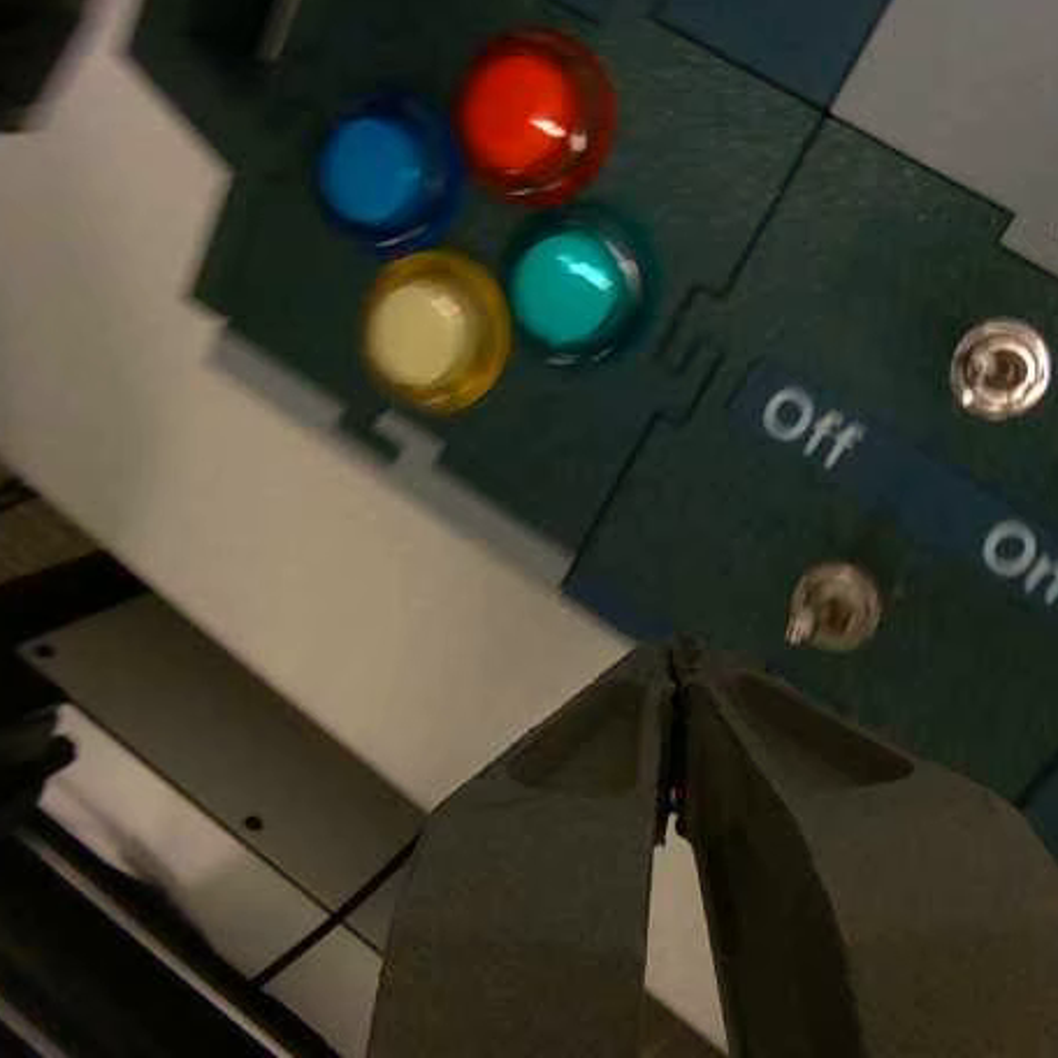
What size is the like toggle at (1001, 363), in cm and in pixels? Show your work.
Real span ≈ 1.8 cm
Edges: (1001, 319), (1001, 421)
Span in pixels = 421 − 319 = 102 px
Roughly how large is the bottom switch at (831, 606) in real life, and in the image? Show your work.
Real span ≈ 1.7 cm
Edges: (790, 606), (882, 606)
Span in pixels = 882 − 790 = 92 px
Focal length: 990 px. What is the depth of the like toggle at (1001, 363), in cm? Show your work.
Distance = focal length × real span ÷ span in pixels = 990 × 1.8 ÷ 102 = 17.5 cm
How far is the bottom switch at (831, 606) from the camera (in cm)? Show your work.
Distance = focal length × real span ÷ span in pixels = 990 × 1.7 ÷ 92 = 18.3 cm
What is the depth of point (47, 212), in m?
0.323
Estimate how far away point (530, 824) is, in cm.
8.0
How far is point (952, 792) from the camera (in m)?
0.086
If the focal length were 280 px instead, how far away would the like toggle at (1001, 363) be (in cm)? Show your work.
Distance = focal length × real span ÷ span in pixels = 280 × 1.8 ÷ 102 = 4.9 cm
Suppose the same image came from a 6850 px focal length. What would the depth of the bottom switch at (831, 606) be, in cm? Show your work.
Distance = focal length × real span ÷ span in pixels = 6850 × 1.7 ÷ 92 = 126.6 cm
